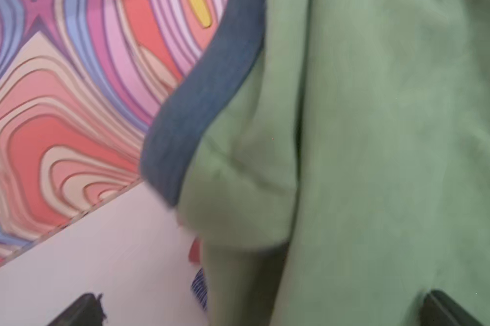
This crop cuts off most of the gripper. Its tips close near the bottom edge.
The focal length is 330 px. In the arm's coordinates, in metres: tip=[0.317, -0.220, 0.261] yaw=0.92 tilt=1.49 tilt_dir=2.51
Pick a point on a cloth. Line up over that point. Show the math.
Cloth: pixel (424, 142)
Going straight down, the gripper lands at: (258, 315)
Offset right in the image ~ 0.053 m
Offset up in the image ~ 0.020 m
Image right, in the arm's axes = (cos(yaw), sin(yaw)) = (cos(0.92), sin(0.92)) = (0.606, 0.796)
Image up, in the arm's axes = (-sin(yaw), cos(yaw)) = (-0.796, 0.606)
Move = offset right * image right + offset up * image up = 0.053 * (0.606, 0.796) + 0.020 * (-0.796, 0.606) = (0.016, 0.054) m
Goal = tip + move = (0.317, -0.220) + (0.016, 0.054) = (0.333, -0.166) m
Length of the move = sqrt(0.016**2 + 0.054**2) = 0.056 m
Lined up to begin with (within 0.02 m)? 0.056 >= 0.02, so no
